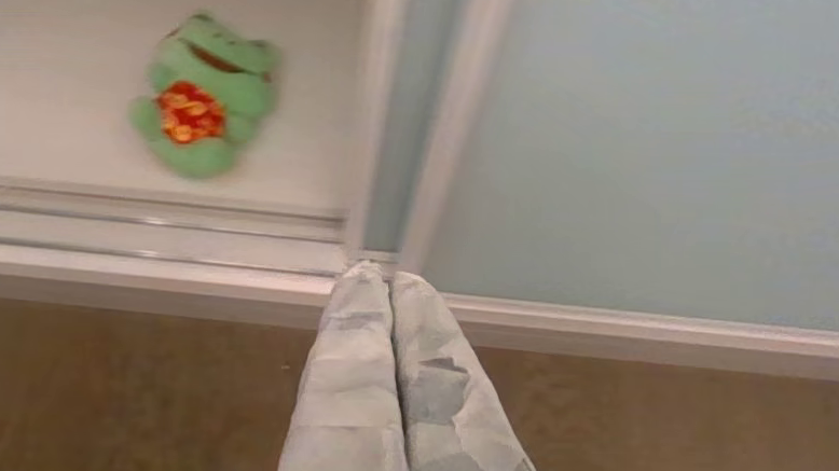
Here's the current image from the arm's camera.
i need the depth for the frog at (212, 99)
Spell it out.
Seven hundred ten millimetres.
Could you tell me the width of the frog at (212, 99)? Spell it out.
One hundred twenty-eight millimetres.
